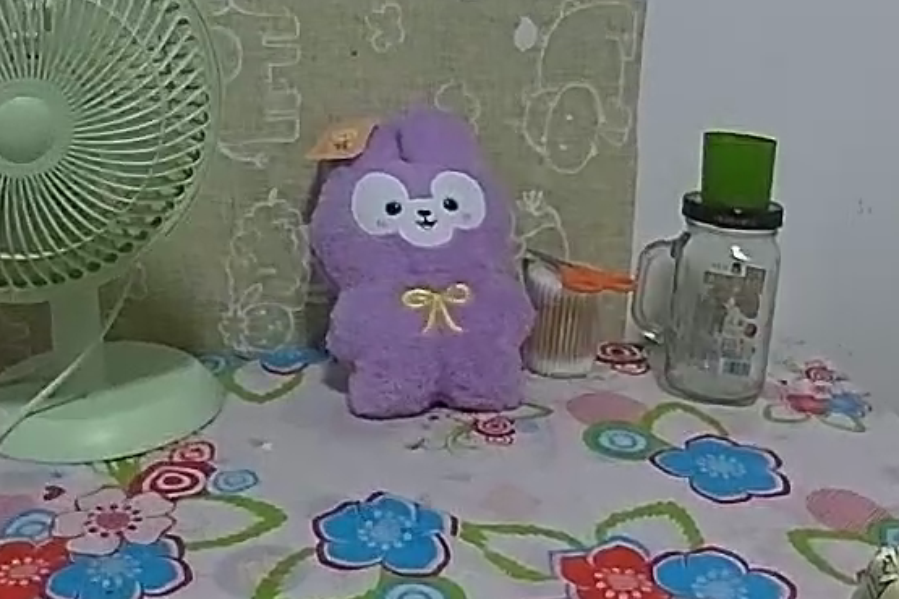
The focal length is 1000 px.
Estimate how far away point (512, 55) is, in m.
0.709
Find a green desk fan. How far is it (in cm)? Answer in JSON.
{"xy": [34, 190], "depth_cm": 49.0}
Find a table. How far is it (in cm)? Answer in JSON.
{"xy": [373, 596], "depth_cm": 46.7}
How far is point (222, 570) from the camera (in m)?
0.487
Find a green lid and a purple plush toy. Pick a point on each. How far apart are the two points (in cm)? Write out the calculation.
Green lid: pixel (737, 174), depth ~ 62.8 cm
Purple plush toy: pixel (423, 272), depth ~ 64.6 cm
Difference in the image plane ~ 22.5 cm
Depth difference = 64.6 - 62.8 = 1.8 cm
Total distance = sqrt(difference in the image plane**2 + depth difference**2) = sqrt(22.5**2 + 1.8**2) = 22.6 cm
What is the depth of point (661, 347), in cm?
70.8
